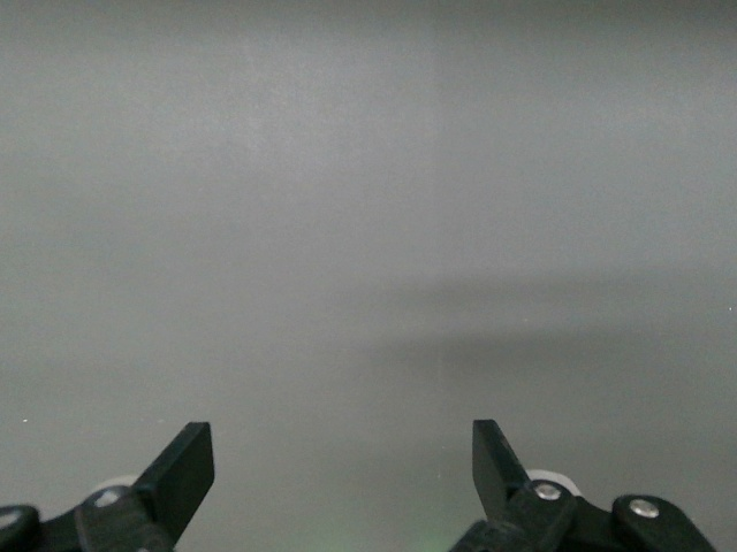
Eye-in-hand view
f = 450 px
camera to the spot at pixel 32,478 distance pls
Round it.
=> Approximately 64 centimeters.
Does the spot at pixel 333,421 appear closer to the camera than the spot at pixel 631,54 in this picture?
=> No.
Please identify which of the spot at pixel 651,79 and the spot at pixel 428,480 is nearest the camera.
=> The spot at pixel 651,79.
Compute the depth of the spot at pixel 495,363 in camera coordinates. Round it.
=> Approximately 58 centimeters.
Say the depth of the spot at pixel 524,332. Round it.
=> Approximately 57 centimeters.
how far away is the spot at pixel 631,54 from the spot at pixel 32,478
Round it.
=> Approximately 96 centimeters.
